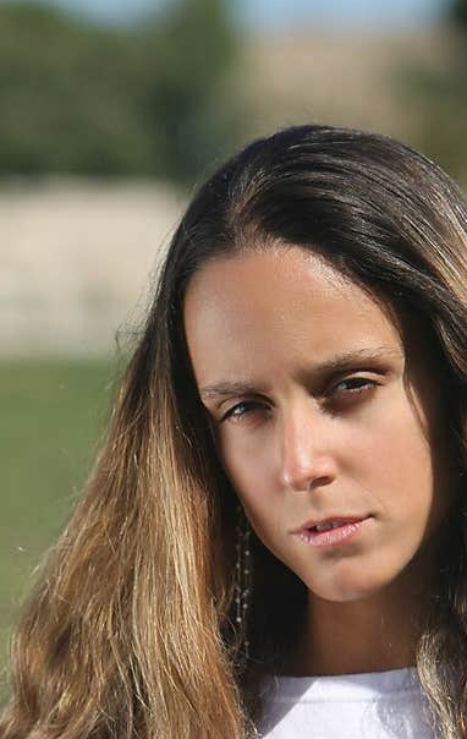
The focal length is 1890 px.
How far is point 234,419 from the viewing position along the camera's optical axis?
1614 millimetres

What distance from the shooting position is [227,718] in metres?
1.66

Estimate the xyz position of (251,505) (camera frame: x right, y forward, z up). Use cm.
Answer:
(2, 162, -12)

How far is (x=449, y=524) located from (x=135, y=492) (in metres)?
0.30

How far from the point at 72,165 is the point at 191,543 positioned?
1074 inches

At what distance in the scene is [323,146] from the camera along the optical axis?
168 cm

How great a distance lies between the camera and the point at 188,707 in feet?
5.46

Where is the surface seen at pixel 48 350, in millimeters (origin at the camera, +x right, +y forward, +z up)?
(-1812, 18705, 180)

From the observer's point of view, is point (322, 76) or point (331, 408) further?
point (322, 76)

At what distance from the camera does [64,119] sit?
28.6m

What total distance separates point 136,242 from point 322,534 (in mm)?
18935

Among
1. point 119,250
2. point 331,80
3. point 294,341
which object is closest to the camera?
point 294,341

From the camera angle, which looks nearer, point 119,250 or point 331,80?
point 119,250

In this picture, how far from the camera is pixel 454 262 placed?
5.29 ft

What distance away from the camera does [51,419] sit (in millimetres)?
15464

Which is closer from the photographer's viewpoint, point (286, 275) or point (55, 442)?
point (286, 275)

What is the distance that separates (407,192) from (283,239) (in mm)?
118

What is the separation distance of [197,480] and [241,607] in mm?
132

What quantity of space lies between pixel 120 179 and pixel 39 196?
7.89 m

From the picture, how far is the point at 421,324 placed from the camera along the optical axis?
162cm

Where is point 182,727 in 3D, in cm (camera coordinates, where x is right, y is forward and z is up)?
(-5, 165, -31)

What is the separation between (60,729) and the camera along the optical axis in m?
1.73

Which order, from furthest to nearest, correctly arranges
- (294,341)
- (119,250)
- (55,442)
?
(119,250) > (55,442) > (294,341)
